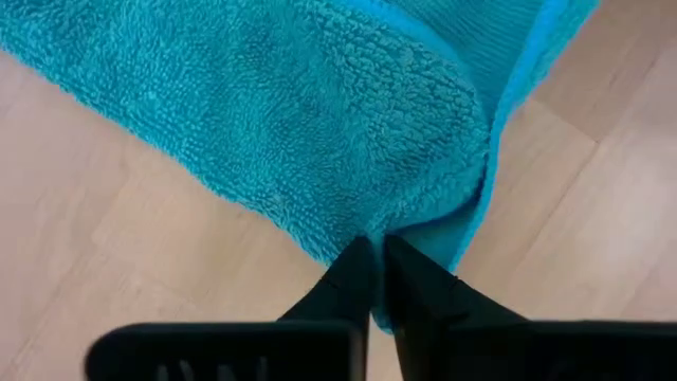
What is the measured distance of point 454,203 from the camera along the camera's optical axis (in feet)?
0.381

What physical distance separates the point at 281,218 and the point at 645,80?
5.66 inches

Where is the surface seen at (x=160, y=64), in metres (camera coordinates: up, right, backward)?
(0.045, -0.062, -0.117)

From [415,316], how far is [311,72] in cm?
8.5

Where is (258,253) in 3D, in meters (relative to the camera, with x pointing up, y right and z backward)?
(-0.022, -0.030, -0.126)

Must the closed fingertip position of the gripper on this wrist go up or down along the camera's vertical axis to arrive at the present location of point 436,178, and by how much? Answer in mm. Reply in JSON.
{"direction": "up", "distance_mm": 24}

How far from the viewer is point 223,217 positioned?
0.124 m

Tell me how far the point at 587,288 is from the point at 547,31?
97 millimetres

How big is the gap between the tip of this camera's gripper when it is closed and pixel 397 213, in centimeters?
1.6

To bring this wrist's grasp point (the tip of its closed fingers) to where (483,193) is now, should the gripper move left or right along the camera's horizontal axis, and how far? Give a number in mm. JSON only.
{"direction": "right", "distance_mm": 39}

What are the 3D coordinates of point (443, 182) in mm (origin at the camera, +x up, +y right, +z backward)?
(4, 34, -115)

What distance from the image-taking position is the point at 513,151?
0.127m

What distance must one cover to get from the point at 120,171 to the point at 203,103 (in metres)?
0.039

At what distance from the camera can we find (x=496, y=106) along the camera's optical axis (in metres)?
0.117

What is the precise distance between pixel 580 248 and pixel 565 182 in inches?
1.04

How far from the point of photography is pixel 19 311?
4.87 inches

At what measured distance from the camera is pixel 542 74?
0.122 m

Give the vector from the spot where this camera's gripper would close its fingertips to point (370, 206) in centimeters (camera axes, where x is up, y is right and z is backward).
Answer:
(1.5, 0.0, -0.7)

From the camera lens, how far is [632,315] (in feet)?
0.440

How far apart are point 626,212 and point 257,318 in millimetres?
147

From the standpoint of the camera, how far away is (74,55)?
115mm

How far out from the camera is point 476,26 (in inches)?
4.65
